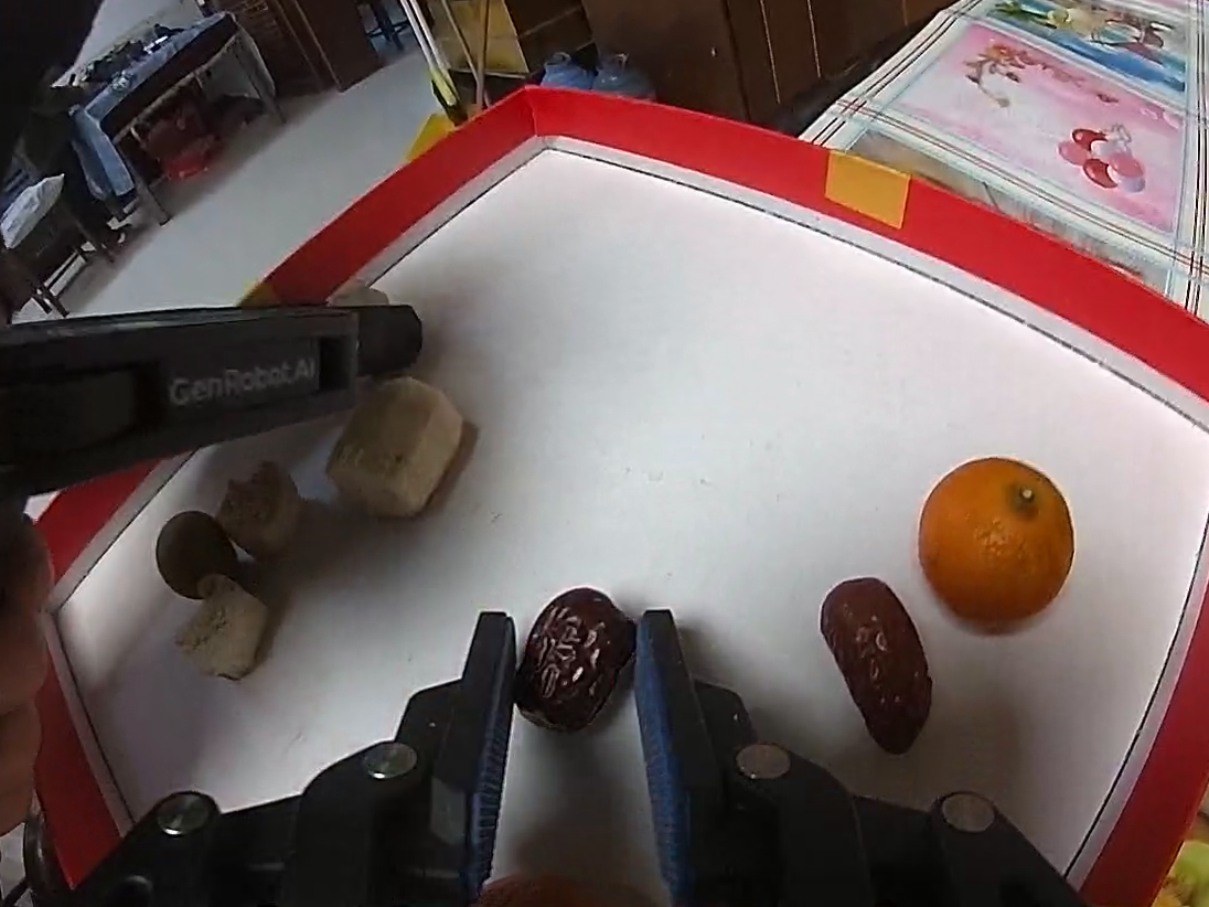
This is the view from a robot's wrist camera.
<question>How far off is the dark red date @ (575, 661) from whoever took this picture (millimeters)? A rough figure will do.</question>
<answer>Roughly 114 mm from the viewpoint.</answer>
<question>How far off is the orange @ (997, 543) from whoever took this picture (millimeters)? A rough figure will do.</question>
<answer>Roughly 100 mm from the viewpoint.</answer>
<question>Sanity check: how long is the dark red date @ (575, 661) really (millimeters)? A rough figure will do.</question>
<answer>Approximately 27 mm.</answer>
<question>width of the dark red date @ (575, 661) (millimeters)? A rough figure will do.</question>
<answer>My estimate is 19 mm.</answer>
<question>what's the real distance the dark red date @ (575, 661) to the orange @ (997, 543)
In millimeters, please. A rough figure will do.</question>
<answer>About 77 mm, straight-line.</answer>
